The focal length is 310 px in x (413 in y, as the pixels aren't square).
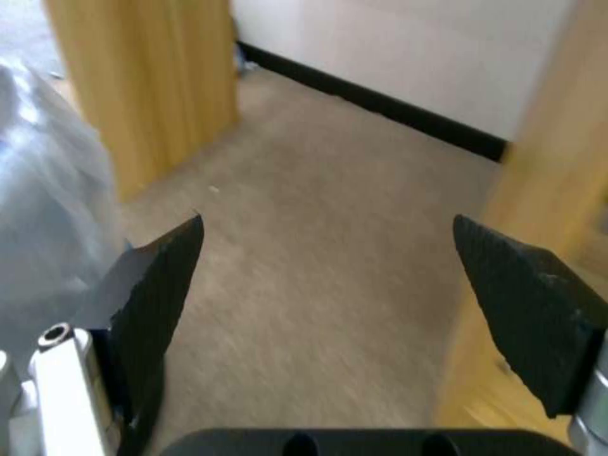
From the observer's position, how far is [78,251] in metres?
0.218

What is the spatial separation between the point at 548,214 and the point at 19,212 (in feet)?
1.323

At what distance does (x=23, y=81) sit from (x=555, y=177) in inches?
17.57

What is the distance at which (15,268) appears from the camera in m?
0.186

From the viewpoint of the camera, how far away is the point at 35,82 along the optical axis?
223 millimetres

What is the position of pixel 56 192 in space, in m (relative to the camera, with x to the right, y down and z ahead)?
(-0.165, -0.017, 0.202)

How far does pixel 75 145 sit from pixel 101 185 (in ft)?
0.089

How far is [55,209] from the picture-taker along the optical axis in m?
0.201

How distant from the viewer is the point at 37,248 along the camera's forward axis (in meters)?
0.194

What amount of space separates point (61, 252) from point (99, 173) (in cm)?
5.9

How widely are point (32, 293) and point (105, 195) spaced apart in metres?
0.073

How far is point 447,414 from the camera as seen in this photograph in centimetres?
42.3

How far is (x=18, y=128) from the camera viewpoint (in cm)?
19.5

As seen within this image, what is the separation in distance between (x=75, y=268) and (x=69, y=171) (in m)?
0.052

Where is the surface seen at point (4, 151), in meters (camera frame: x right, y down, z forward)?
(-0.181, -0.034, 0.182)

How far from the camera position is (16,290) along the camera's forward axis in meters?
0.189

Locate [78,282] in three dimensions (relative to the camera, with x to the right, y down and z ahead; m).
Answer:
(-0.165, 0.030, 0.221)

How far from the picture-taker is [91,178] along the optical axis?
0.234 m
